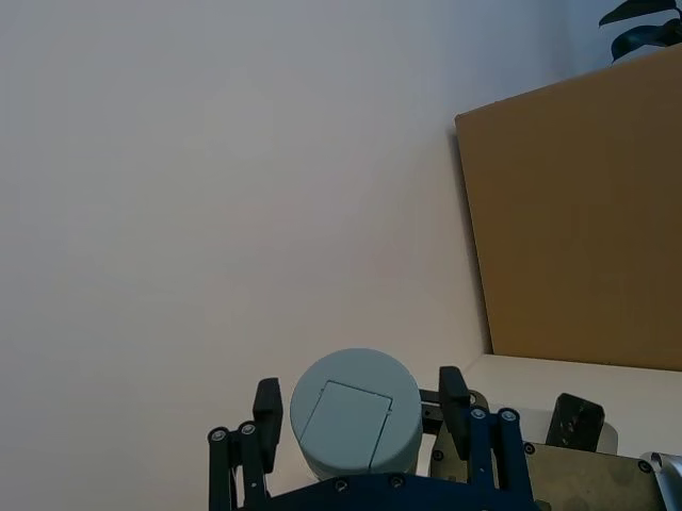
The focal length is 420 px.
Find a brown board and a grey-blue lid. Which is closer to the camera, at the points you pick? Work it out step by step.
Brown board: pixel (571, 164), depth ~ 75.0 cm
Grey-blue lid: pixel (356, 401), depth ~ 17.3 cm
Comparison: 17.3 < 75.0
Closer: grey-blue lid
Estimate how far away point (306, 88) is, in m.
0.58
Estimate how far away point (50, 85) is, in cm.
36.3
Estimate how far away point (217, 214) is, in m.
0.47
